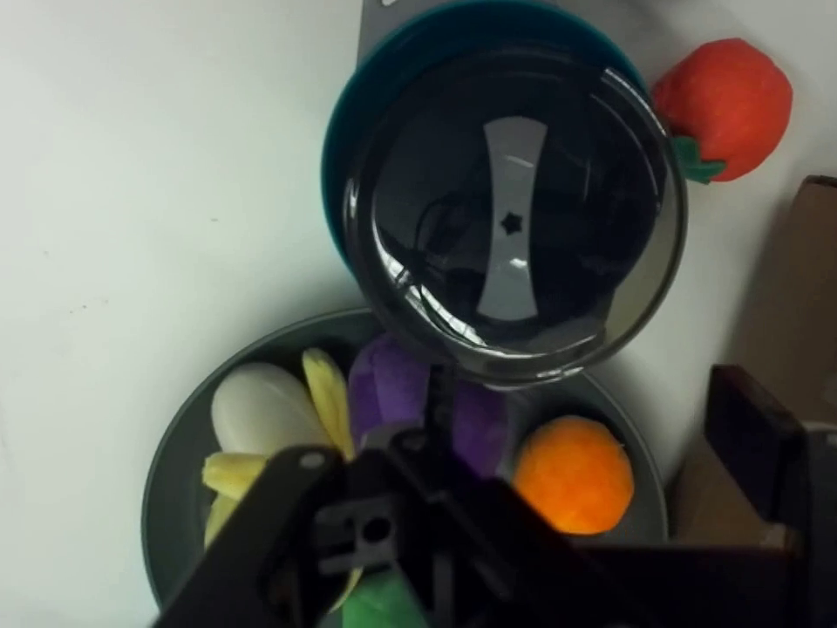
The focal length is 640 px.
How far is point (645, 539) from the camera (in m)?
0.302
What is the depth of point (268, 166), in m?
0.284
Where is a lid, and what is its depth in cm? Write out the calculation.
Location: (512, 270)
Opposite edges: (355, 162), (673, 268)
Apparent size = sqrt((673 - 355)**2 + (268 - 162)**2) = 335 px
True size ~ 11.0 cm
Distance from the camera = focal length * true size / apparent size = 640 * 11.0 / 335 = 21.0 cm
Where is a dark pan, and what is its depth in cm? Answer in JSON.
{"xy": [175, 475], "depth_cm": 29.3}
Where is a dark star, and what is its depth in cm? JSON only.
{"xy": [512, 223], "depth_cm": 20.4}
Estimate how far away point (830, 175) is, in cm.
28.3
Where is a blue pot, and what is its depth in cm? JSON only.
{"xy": [351, 126], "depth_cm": 20.5}
